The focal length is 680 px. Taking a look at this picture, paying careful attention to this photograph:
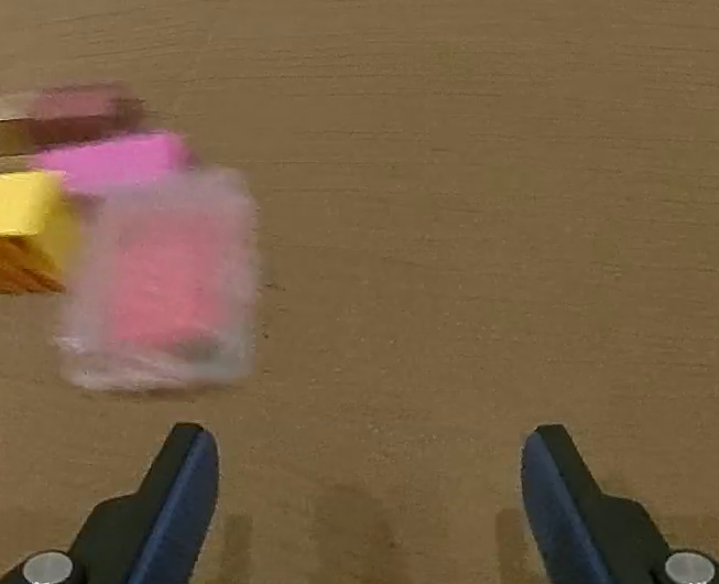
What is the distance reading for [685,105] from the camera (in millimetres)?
234

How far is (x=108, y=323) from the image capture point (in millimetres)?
180

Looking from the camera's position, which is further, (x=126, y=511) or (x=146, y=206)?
(x=146, y=206)

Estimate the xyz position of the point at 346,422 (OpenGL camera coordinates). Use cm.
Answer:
(-0.3, -3.2, -16.4)

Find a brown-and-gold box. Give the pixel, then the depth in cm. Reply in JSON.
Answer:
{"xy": [47, 116], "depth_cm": 24.1}

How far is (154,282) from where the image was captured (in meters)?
0.187

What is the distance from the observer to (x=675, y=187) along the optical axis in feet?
0.682

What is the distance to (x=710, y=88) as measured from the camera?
0.240 m

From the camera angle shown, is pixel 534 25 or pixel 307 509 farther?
pixel 534 25

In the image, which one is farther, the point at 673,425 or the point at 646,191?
the point at 646,191

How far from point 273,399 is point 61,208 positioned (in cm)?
9.7

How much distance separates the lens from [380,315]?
183 mm

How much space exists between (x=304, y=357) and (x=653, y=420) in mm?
91

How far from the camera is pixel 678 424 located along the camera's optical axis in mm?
159

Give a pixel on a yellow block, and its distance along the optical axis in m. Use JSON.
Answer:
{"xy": [20, 227], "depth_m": 0.186}

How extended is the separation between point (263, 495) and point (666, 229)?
0.142 metres

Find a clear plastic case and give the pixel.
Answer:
[164, 292]

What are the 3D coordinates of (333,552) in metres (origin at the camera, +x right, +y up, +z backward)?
(-0.006, -0.058, -0.144)

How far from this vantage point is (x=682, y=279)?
18.5 centimetres

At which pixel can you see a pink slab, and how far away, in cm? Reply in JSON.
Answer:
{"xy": [121, 159], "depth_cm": 22.4}

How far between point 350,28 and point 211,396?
177 mm
